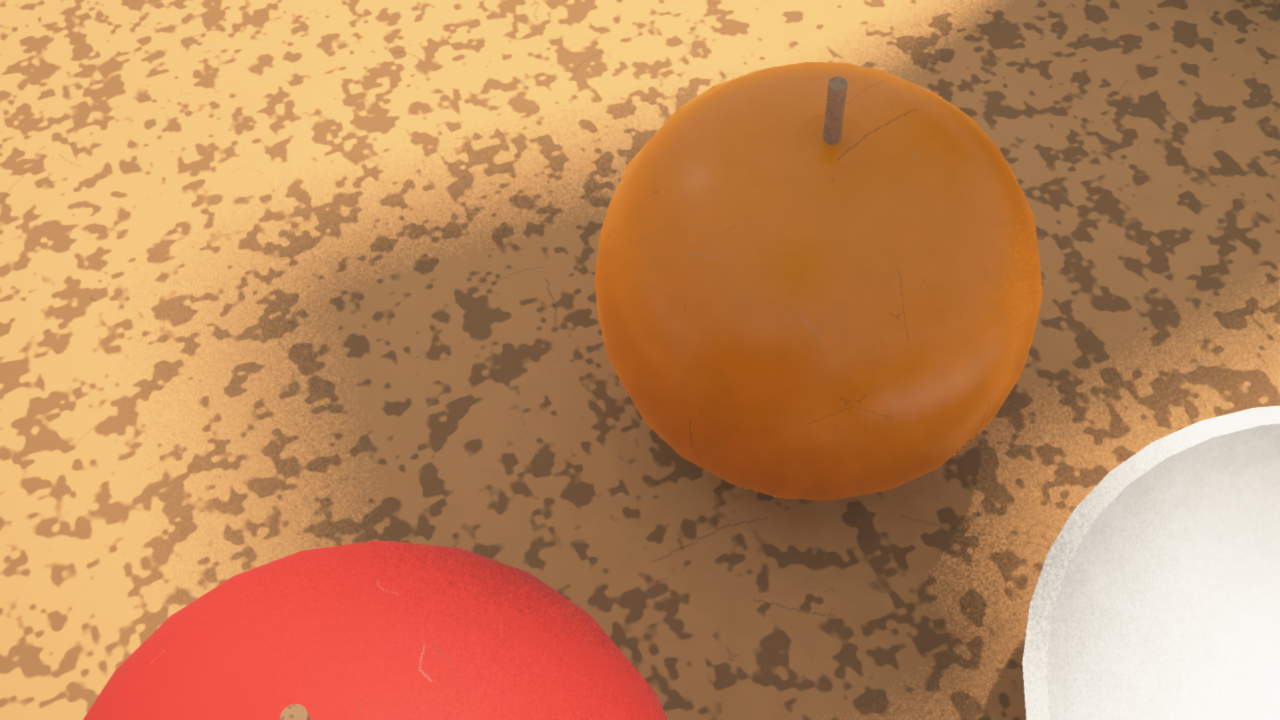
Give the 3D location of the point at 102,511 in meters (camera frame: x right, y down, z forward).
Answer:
(-0.088, 0.025, 0.238)

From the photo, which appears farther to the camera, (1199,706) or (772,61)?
(772,61)

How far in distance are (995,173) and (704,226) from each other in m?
0.043

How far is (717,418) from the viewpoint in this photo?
0.661 feet

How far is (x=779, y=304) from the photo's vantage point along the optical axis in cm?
19.1

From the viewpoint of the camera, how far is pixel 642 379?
0.208 m

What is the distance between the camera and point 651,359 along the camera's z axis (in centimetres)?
20.5

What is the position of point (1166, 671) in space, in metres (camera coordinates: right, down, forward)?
(0.077, 0.045, 0.212)

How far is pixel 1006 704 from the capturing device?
215mm

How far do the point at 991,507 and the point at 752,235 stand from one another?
71 mm

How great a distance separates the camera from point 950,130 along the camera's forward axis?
20.4 centimetres

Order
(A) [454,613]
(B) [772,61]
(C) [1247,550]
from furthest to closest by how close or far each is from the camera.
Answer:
(B) [772,61], (C) [1247,550], (A) [454,613]

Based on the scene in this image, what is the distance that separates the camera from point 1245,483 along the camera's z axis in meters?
0.215

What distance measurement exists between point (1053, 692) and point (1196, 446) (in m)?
0.044

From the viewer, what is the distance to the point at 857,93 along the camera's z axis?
20.5 centimetres

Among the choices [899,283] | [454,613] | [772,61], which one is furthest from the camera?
[772,61]

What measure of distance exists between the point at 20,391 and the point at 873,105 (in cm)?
15.4

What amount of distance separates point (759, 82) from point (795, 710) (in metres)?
0.092

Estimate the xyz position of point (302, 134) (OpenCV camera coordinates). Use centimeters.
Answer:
(-6.7, -4.5, 28.8)

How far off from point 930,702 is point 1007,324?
0.058m

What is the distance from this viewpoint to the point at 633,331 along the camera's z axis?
206 mm
